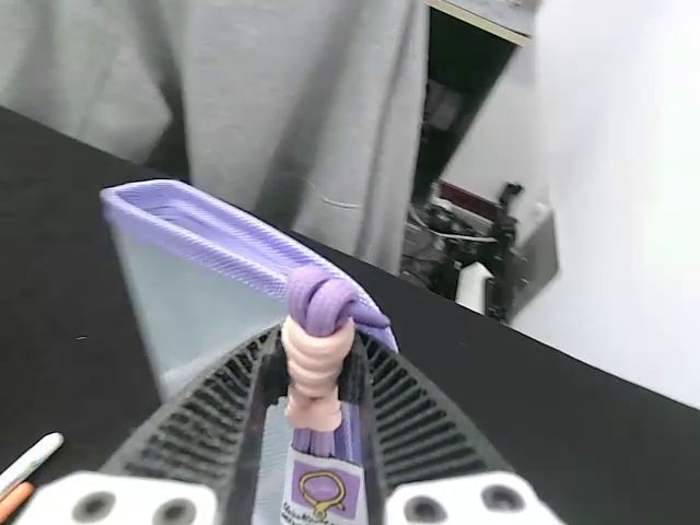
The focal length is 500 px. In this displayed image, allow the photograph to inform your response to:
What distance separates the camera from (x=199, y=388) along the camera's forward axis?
0.107 metres

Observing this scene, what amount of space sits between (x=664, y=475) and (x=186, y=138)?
71.0cm

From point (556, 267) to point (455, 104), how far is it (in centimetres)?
79.8

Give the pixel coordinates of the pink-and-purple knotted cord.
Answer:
[314,340]

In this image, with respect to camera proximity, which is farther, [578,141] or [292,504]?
[578,141]

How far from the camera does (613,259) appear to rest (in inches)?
39.94

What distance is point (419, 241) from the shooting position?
1.682 meters

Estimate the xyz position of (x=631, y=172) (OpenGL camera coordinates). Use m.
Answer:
(0.612, 0.183, -1.060)

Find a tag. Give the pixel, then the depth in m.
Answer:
[316, 491], 0.145 m

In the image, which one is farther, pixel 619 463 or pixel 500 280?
pixel 500 280

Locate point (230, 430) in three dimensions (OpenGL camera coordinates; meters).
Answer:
(-0.022, -0.034, -0.098)

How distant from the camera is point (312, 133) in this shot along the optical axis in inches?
28.69

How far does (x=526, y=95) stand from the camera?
161.6 centimetres

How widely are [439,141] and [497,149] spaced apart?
0.764 feet

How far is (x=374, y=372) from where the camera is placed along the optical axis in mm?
115

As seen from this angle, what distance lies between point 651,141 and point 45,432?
114.3cm

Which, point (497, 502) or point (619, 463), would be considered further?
point (619, 463)

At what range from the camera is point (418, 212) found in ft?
5.795

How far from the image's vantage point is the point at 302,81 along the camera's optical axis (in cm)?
67.1
